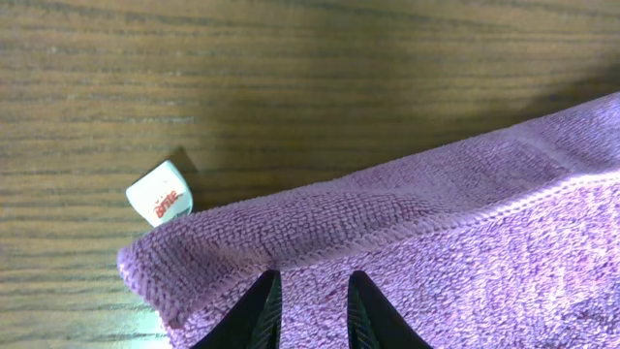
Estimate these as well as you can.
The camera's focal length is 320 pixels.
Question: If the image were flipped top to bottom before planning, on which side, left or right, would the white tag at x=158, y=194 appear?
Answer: left

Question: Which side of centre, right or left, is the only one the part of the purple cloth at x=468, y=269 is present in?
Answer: right

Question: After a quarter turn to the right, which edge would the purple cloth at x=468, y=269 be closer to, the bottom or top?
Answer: bottom

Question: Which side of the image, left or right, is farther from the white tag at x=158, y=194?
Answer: right

